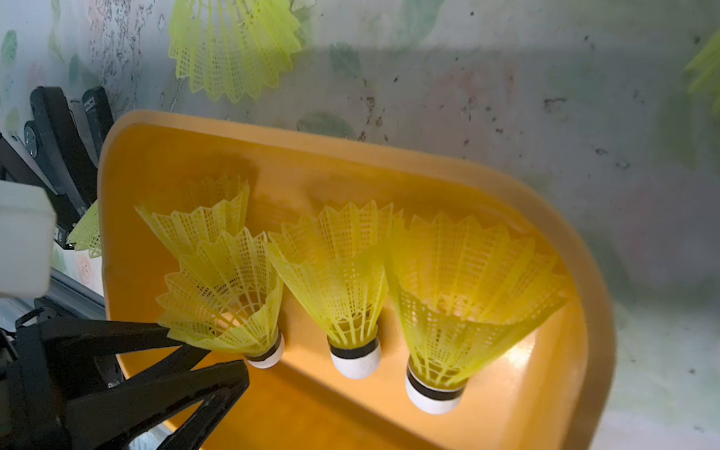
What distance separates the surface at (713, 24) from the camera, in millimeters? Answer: Its depth is about 136 millimeters.
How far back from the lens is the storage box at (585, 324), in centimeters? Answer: Close to 9.9 centimeters.
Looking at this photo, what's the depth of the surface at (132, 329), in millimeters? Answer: Approximately 155 millimeters.
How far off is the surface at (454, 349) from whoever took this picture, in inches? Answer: I'd estimate 5.7 inches.
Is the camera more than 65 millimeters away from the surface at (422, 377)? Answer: yep
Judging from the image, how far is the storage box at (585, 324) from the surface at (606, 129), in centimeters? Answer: Roughly 8.1 centimeters in a straight line.
